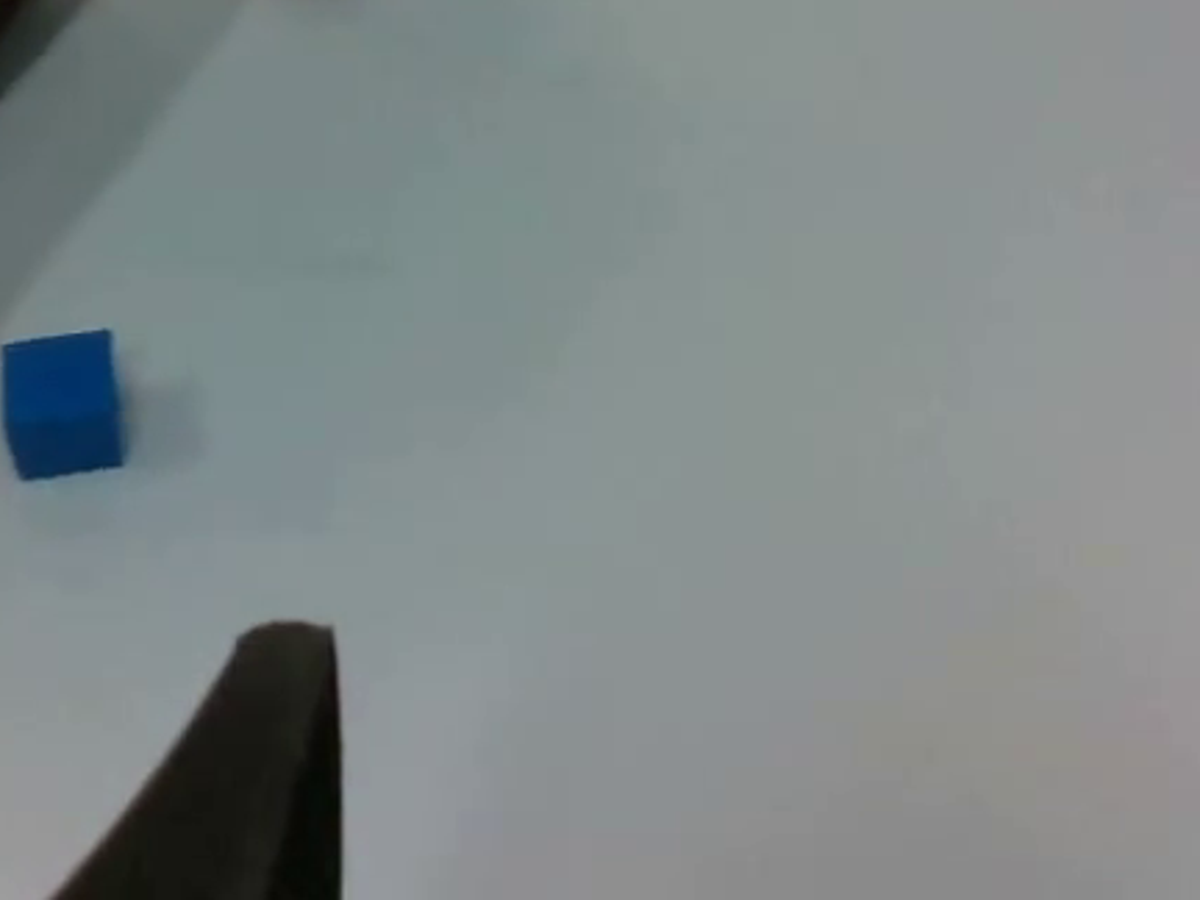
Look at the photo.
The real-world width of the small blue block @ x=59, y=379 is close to 0.030 m.
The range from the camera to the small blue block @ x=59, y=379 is 0.445 m.
